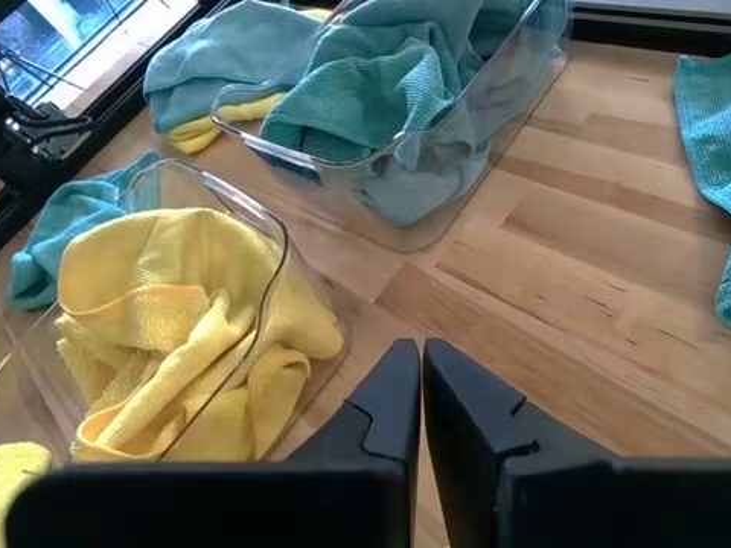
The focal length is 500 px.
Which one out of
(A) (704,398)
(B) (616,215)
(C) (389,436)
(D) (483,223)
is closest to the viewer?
(C) (389,436)

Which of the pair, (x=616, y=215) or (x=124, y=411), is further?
(x=616, y=215)

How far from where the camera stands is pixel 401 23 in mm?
338

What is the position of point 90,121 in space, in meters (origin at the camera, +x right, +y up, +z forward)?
(-0.344, 0.192, 0.623)

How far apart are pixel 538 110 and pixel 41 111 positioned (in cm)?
65.3

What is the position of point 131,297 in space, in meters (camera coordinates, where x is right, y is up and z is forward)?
(-0.133, -0.013, 0.284)

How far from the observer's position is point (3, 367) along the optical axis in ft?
1.53

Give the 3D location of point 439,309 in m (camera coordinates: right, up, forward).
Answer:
(0.048, -0.023, 0.321)

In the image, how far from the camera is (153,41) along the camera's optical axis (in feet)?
2.29

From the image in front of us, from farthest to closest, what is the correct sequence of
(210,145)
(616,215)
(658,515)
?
(210,145), (616,215), (658,515)

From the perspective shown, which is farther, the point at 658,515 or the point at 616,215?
the point at 616,215

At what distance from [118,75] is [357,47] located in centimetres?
48.8

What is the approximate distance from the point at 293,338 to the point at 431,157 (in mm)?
139

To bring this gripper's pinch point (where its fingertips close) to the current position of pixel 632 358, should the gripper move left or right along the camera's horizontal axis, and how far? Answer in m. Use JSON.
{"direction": "right", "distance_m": 0.130}

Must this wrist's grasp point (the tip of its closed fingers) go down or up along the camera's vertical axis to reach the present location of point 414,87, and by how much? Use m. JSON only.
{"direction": "up", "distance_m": 0.130}

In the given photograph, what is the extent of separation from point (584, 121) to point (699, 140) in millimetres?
78

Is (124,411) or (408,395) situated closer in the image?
(408,395)

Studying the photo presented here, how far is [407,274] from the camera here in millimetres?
346

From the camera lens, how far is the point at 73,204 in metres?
0.54

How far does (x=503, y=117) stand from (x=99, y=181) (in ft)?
1.42

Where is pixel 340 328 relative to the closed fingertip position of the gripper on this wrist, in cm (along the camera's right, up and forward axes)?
(-3.0, -1.7, 22.3)

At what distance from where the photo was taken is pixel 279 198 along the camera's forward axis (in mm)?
442

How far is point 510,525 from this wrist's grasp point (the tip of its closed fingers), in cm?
5.4

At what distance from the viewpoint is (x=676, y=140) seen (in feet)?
1.04

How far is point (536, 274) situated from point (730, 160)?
0.13 metres

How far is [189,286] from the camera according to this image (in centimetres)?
29.5

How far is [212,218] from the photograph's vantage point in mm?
317
